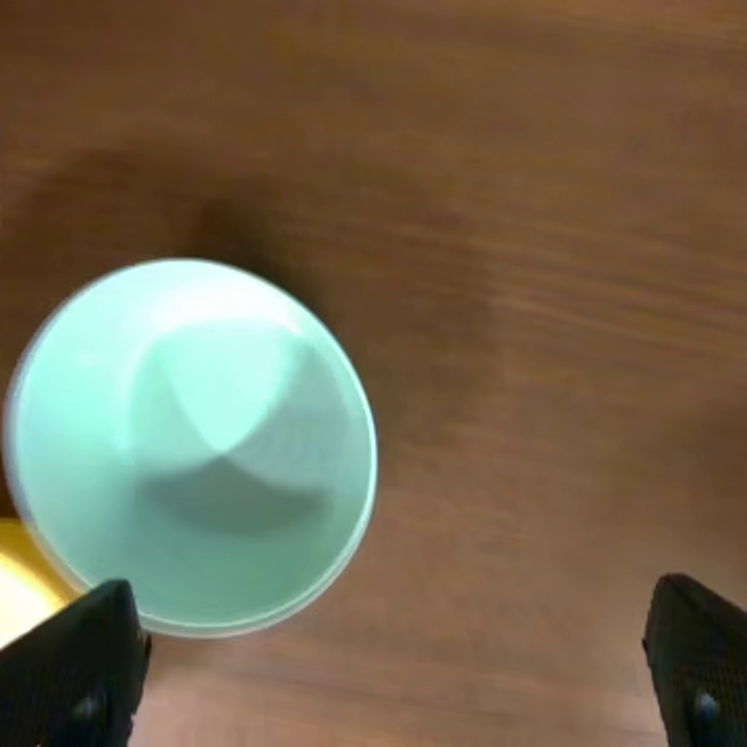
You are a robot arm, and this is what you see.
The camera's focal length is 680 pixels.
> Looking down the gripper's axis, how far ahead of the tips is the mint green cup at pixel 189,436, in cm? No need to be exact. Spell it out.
Fifteen centimetres.
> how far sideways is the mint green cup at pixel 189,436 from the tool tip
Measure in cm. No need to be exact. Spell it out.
Left by eight centimetres.
